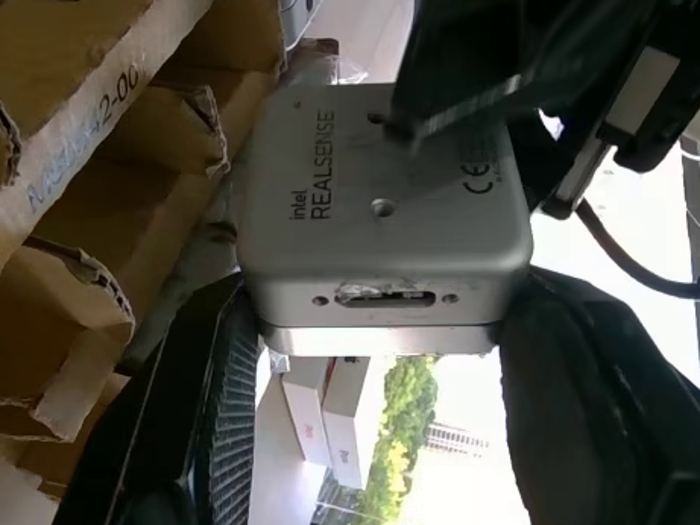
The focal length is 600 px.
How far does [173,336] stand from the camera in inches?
3.08

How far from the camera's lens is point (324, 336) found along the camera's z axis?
9.8 centimetres

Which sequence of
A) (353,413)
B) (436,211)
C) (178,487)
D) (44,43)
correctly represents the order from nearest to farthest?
(178,487), (436,211), (44,43), (353,413)

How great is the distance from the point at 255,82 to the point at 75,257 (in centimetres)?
10.3

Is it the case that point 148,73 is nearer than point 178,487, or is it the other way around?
point 178,487

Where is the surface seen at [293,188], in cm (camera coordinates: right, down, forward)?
(-0.9, -1.2, 9.4)

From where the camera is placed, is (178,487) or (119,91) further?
(119,91)

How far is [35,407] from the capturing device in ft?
0.381

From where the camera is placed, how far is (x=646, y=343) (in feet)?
0.236

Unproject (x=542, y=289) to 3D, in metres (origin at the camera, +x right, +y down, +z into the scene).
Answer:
(0.027, 0.004, 0.086)

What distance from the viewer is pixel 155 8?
5.07 inches

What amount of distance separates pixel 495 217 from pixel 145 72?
0.286 ft

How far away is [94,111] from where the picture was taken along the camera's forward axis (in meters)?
0.114

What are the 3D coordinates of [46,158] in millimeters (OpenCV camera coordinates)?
(-54, -19, 103)

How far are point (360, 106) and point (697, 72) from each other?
65 millimetres

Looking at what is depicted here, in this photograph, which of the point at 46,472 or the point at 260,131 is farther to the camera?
the point at 46,472

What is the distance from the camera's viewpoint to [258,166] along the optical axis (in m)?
0.098

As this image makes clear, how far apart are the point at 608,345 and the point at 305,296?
41 mm

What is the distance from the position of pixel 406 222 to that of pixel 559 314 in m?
0.025

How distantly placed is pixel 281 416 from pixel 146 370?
366 millimetres

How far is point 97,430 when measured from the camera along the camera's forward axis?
0.211 ft

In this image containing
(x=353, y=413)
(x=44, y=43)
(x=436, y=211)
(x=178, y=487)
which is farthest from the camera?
(x=353, y=413)

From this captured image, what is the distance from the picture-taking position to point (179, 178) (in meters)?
0.158
